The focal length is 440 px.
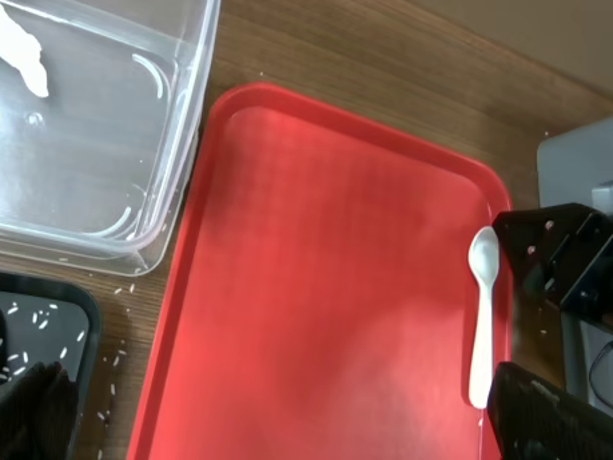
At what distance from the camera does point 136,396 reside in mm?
281

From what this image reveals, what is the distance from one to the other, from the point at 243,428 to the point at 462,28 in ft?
1.489

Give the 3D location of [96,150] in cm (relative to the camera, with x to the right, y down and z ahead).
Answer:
(-15.0, -5.7, 30.1)

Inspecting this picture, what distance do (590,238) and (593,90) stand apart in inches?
13.94

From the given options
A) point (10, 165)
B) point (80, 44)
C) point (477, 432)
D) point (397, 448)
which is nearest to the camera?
point (10, 165)

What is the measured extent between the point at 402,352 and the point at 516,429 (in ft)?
0.943

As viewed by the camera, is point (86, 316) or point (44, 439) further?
point (86, 316)

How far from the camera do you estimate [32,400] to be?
0.254ft

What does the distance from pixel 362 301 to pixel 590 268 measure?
0.521ft

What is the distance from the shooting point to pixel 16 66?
28.2 centimetres

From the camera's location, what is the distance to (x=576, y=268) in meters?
0.286

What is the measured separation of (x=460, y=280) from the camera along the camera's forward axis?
1.318 ft

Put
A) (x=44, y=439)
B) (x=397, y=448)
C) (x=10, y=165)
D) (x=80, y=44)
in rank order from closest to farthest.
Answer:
1. (x=44, y=439)
2. (x=10, y=165)
3. (x=80, y=44)
4. (x=397, y=448)

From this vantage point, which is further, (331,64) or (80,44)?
(331,64)

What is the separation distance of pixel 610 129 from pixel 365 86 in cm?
23.2

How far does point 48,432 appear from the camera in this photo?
83mm

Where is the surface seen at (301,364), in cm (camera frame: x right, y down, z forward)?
(-0.5, 10.2, 32.8)

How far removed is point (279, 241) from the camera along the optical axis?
0.341 m

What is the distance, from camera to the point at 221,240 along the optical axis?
1.061 ft

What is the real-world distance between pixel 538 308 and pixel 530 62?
0.282m

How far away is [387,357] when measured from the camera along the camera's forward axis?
0.357m

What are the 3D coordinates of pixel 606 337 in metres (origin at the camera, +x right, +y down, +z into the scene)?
(0.261, 0.094, 0.388)

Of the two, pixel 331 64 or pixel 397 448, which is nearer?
pixel 397 448
